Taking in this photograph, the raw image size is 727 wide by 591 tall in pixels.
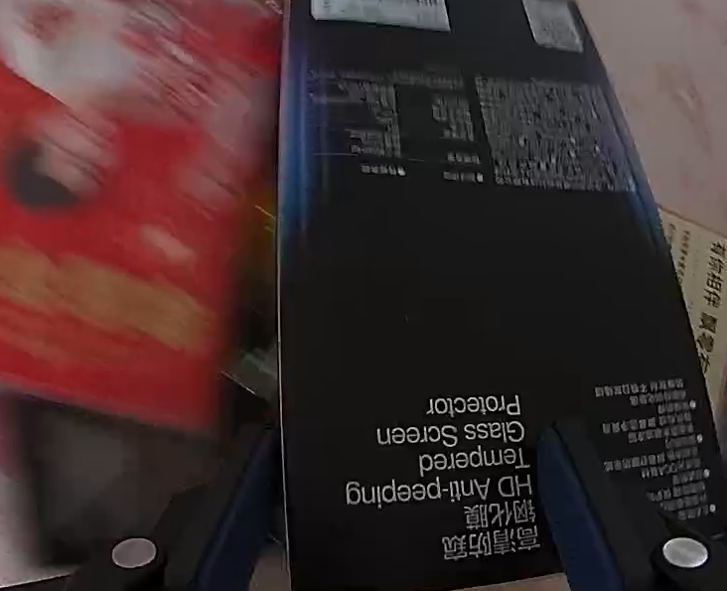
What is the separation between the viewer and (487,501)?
4.39 inches

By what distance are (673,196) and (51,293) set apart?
0.38 m

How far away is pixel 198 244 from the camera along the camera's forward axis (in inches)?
5.99

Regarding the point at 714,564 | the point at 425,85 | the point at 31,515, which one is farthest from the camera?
the point at 425,85

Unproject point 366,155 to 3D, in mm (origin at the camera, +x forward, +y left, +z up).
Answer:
(139, -1, 32)

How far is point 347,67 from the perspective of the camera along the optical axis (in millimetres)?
150

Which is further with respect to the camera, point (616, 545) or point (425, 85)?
point (425, 85)

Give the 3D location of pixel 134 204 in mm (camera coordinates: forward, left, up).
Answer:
(145, 58, 22)

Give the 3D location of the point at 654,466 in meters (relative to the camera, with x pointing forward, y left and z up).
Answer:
(0.118, -0.062, -0.038)

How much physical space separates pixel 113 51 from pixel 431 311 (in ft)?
0.37

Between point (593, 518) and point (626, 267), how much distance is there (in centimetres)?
7.7

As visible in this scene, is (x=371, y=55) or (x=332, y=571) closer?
(x=332, y=571)

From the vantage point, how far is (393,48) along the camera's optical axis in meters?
0.15

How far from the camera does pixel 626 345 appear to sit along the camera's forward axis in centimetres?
13.1

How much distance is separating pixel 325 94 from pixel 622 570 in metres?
0.12

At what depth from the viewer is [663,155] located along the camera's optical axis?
37.8 cm

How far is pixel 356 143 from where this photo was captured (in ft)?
0.46

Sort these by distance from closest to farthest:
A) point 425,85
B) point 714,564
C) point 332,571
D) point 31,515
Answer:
point 714,564, point 332,571, point 31,515, point 425,85

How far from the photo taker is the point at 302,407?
114mm

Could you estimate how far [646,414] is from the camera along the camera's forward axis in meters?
0.12

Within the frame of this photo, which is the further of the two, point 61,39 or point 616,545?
point 61,39

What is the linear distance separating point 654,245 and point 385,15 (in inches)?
3.82

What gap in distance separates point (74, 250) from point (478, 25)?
12.6 cm
